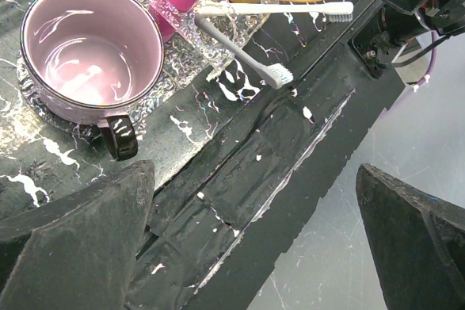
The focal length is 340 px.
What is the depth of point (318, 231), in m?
0.403
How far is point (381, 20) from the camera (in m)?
0.507
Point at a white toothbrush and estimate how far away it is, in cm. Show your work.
Pixel: (338, 10)
Opposite edges: (196, 11), (352, 11)
Apparent span = 352 - 196 = 156 px
True span ~ 12.6 cm
Depth = focal length * true span / apparent span = 340 * 12.6 / 156 = 27.5 cm
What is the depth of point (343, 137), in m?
0.447
